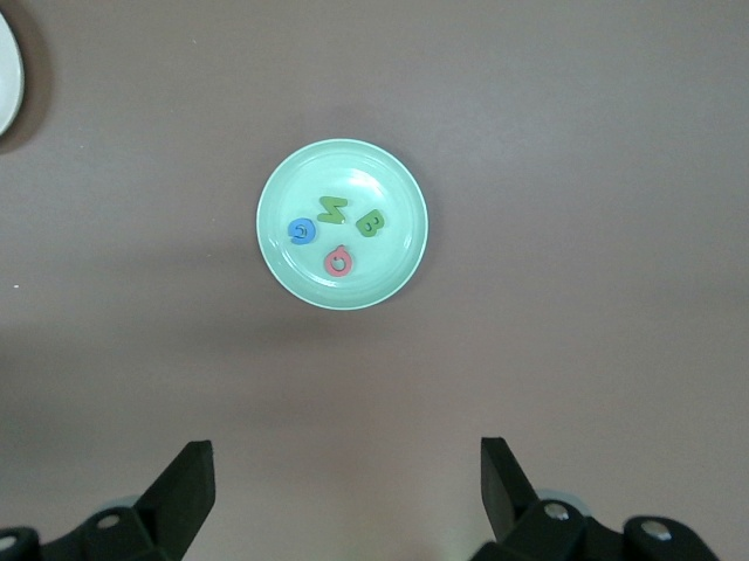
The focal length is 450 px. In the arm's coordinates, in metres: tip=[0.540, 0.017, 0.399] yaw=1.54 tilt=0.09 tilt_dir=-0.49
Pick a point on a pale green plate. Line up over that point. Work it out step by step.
Pale green plate: pixel (386, 275)
Spot straight below the gripper: (378, 266)
Error right in the image ≈ 0.010 m
Error up in the image ≈ -0.011 m
Image right, in the arm's axes = (cos(yaw), sin(yaw)) = (cos(1.54), sin(1.54)) = (0.031, 1.000)
Image up, in the arm's axes = (-sin(yaw), cos(yaw)) = (-1.000, 0.031)
Move = error right × image right + error up × image up = 0.010 × (0.031, 1.000) + (-0.011) × (-1.000, 0.031) = (0.011, 0.010) m
Target = tip + move = (0.540, 0.017) + (0.011, 0.010) = (0.551, 0.027) m
Length of the move = √(0.011² + 0.010²) = 0.015 m
Lined up already (within 0.02 m)? 0.015 < 0.02, so yes
